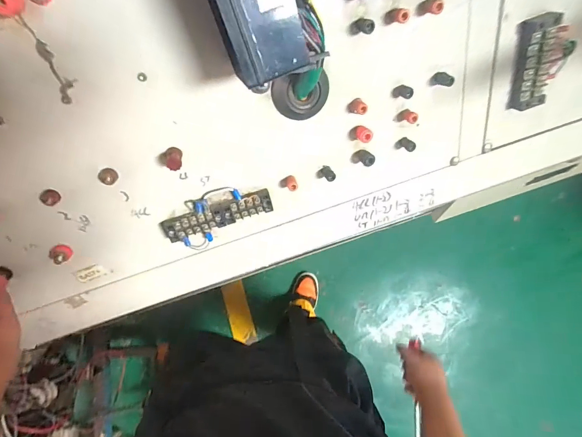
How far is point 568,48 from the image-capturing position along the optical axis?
0.391 meters

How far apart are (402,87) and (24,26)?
0.330 meters

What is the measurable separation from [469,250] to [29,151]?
55.50 inches

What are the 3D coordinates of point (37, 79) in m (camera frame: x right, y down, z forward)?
(-0.206, -0.113, 0.290)

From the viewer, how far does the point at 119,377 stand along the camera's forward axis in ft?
3.990

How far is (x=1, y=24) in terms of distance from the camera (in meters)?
0.267

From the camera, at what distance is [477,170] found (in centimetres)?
71.2

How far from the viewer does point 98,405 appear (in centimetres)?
115.8

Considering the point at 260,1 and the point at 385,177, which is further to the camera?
the point at 385,177

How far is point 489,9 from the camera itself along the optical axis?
0.348 meters

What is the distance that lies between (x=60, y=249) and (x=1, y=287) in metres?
0.061

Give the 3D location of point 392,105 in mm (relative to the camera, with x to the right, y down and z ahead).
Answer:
(110, -121, 379)

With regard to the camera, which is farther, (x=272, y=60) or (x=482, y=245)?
(x=482, y=245)

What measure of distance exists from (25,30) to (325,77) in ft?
0.809

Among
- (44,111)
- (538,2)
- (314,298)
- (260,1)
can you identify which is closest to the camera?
(260,1)

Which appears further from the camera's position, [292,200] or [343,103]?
[292,200]

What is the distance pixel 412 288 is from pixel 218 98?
1.267m

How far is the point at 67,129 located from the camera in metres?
0.315

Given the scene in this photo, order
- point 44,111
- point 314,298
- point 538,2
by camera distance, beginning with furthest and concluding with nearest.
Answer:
point 314,298
point 538,2
point 44,111

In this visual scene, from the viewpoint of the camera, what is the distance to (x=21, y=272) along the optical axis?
1.219ft

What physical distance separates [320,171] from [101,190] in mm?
229

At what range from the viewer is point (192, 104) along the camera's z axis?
13.02 inches

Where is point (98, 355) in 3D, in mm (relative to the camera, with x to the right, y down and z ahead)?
(-628, 446, 1119)
